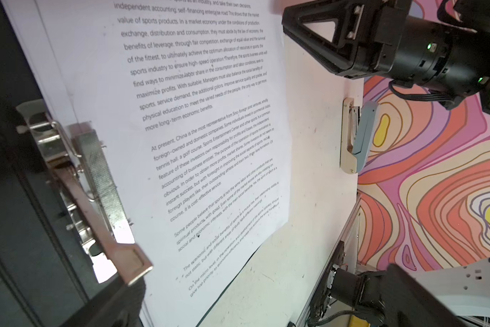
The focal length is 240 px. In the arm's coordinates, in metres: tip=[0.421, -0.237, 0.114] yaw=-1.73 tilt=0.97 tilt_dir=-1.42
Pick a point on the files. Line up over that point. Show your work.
Files: pixel (174, 90)
Going straight down, the gripper lands at: (128, 212)
Error right in the picture ≈ 0.039 m
Error up in the picture ≈ 0.069 m
Picture right, in the arm's axes = (cos(yaw), sin(yaw)) = (cos(-1.73), sin(-1.73)) = (-0.159, -0.987)
Picture up, in the arm's axes = (-sin(yaw), cos(yaw)) = (0.987, -0.159)
Move = error right × picture right + error up × picture up = 0.039 × (-0.159, -0.987) + 0.069 × (0.987, -0.159) = (0.062, -0.049) m
Goal = tip + move = (0.421, -0.237) + (0.062, -0.049) = (0.483, -0.286) m
Distance to move = √(0.062² + (-0.049)²) = 0.079 m
Lined up before the move (within 0.02 m)? 0.079 ≥ 0.02, so no
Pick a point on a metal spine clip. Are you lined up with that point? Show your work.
Metal spine clip: pixel (92, 186)
Going straight down, the gripper lands at: (128, 212)
Error right in the picture ≈ -0.019 m
Error up in the picture ≈ 0.022 m
Picture right, in the arm's axes = (cos(yaw), sin(yaw)) = (cos(-1.73), sin(-1.73)) = (-0.159, -0.987)
Picture up, in the arm's axes = (-sin(yaw), cos(yaw)) = (0.987, -0.159)
Move = error right × picture right + error up × picture up = -0.019 × (-0.159, -0.987) + 0.022 × (0.987, -0.159) = (0.025, 0.015) m
Goal = tip + move = (0.421, -0.237) + (0.025, 0.015) = (0.446, -0.222) m
Distance to move = √(0.025² + 0.015²) = 0.029 m
Lined up (within 0.02 m)? 0.029 ≥ 0.02, so no
